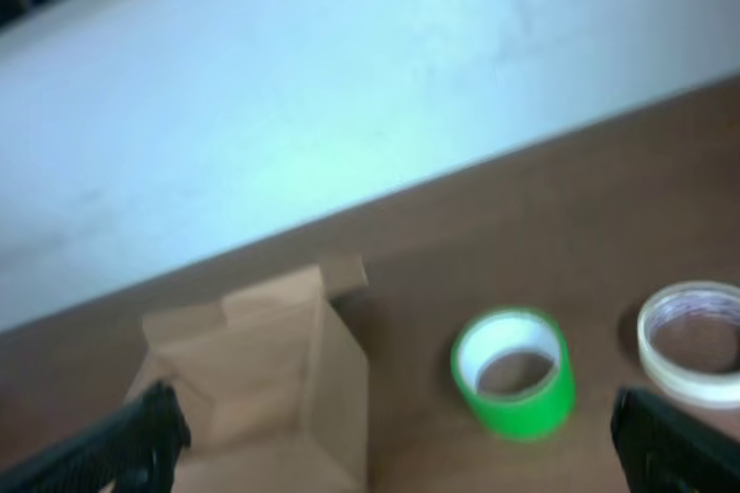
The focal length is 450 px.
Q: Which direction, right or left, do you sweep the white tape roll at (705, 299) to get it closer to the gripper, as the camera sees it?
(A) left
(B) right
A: A
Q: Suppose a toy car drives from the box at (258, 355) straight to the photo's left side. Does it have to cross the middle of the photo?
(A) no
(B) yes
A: A
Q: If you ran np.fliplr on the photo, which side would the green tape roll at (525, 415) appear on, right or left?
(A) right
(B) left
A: B
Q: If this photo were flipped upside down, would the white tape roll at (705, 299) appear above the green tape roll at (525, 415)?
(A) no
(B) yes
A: A
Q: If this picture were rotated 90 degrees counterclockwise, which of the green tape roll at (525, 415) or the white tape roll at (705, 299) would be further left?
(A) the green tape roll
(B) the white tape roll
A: B
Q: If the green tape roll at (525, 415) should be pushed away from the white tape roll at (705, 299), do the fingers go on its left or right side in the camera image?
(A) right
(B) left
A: A
